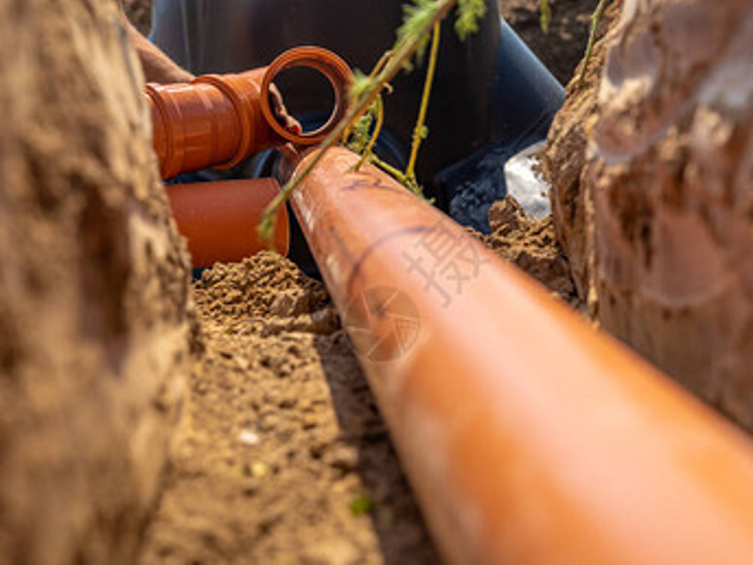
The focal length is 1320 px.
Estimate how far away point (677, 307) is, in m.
0.965
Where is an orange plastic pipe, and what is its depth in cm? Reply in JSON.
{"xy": [233, 114], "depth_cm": 164.3}
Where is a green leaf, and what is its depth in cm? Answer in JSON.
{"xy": [469, 12], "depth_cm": 107.9}
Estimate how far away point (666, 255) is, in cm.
97.4
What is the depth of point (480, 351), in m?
0.899
